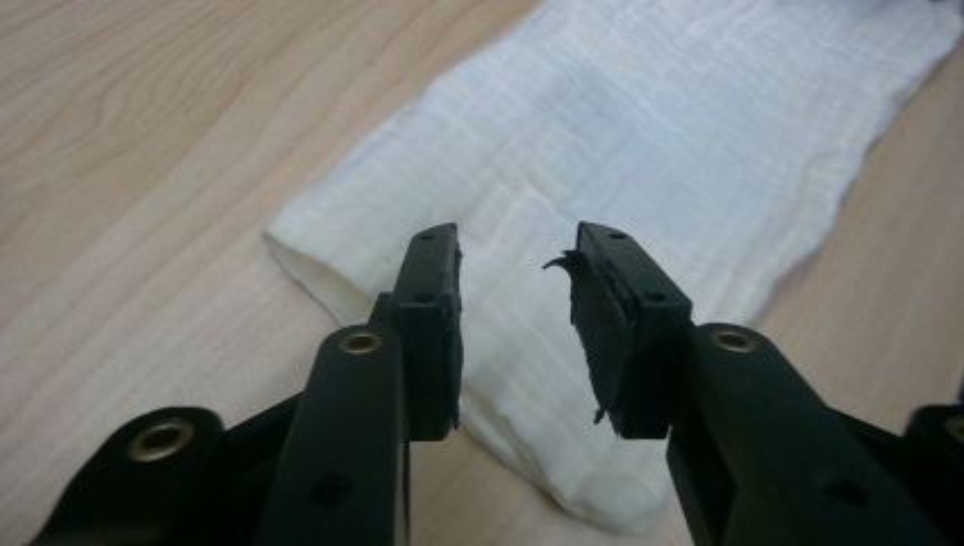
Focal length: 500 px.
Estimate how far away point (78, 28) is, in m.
0.181
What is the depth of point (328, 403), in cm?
6.2
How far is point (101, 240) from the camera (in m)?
0.150
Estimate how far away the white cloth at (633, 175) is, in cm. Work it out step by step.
Actual span ≈ 14.4 cm
Edges: (458, 66), (786, 271)
Span in pixels = sqrt((786 - 458)^2 + (271 - 66)^2) = 387 px
Depth = focal length * actual span / span in pixels = 500 * 14.4 / 387 = 18.6 cm
